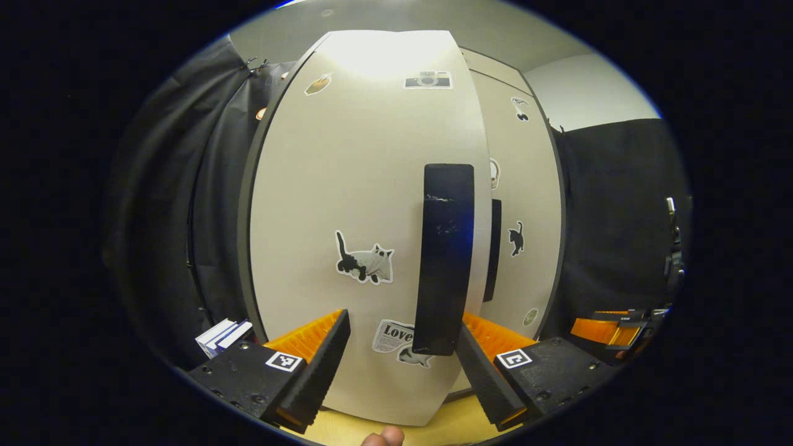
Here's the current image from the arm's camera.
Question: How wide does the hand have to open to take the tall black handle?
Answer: Around 3.0 centimetres, I'd say.

